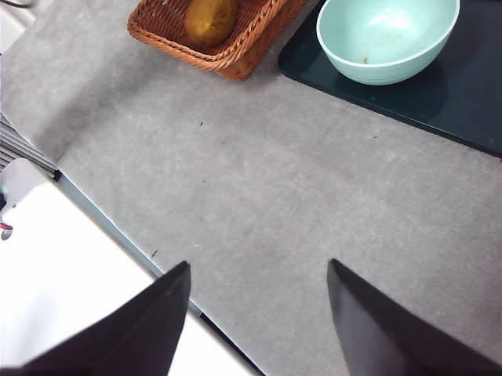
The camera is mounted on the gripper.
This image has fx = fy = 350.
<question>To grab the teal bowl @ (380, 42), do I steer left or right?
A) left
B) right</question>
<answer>B)</answer>
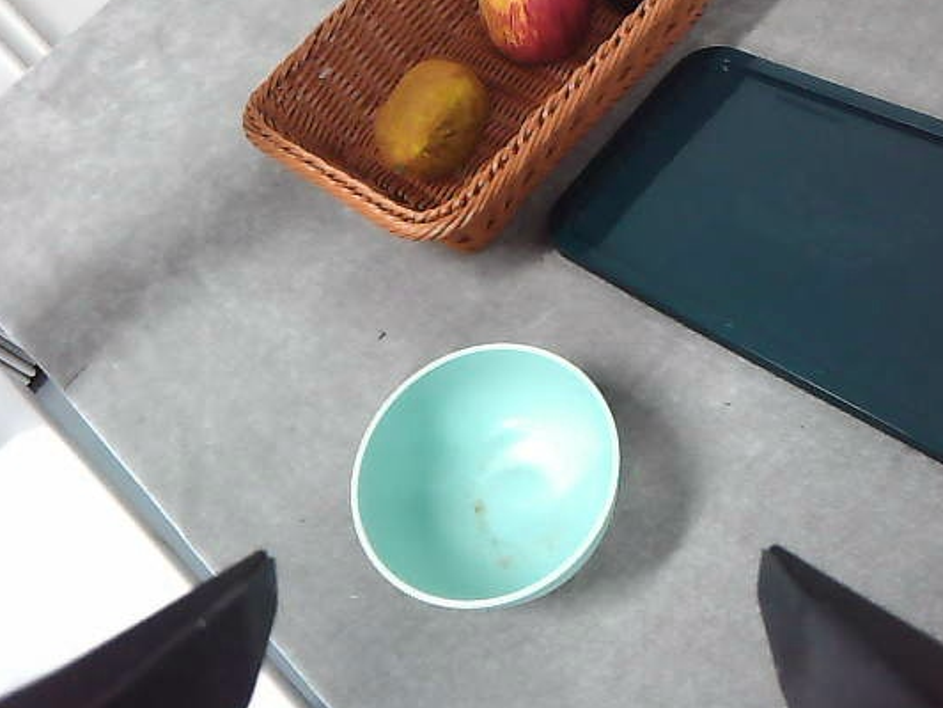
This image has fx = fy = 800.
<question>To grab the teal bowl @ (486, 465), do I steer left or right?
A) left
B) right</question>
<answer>A)</answer>
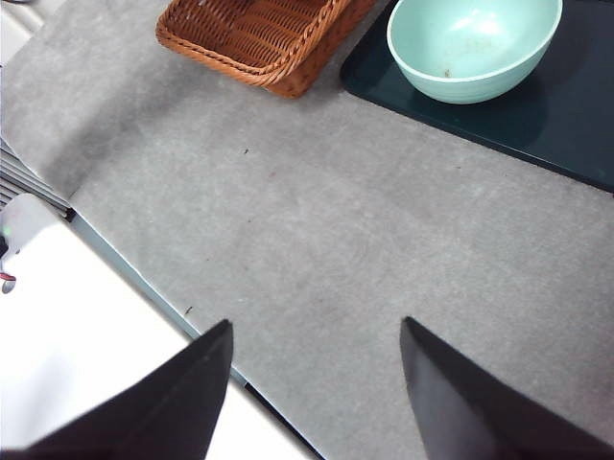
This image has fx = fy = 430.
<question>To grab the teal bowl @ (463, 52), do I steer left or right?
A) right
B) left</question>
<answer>A)</answer>
